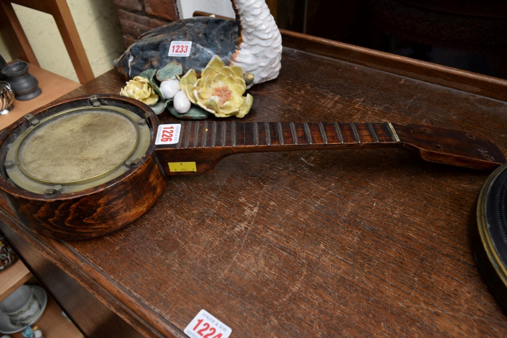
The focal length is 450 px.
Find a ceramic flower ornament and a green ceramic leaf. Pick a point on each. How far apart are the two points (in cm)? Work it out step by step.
Ceramic flower ornament: at (218, 89), depth ≈ 50.5 cm
Green ceramic leaf: at (190, 113), depth ≈ 50.4 cm
Difference in the image plane ≈ 4.1 cm
Depth difference = 50.5 - 50.4 = 0.1 cm
Total distance = sqrt(difference in the image plane^2 + depth difference^2) = sqrt(4.1^2 + 0.1^2) = 4.1 cm
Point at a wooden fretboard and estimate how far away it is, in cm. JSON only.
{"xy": [322, 136], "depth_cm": 43.1}
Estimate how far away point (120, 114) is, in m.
0.445
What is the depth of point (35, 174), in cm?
38.9
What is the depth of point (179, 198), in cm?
43.8
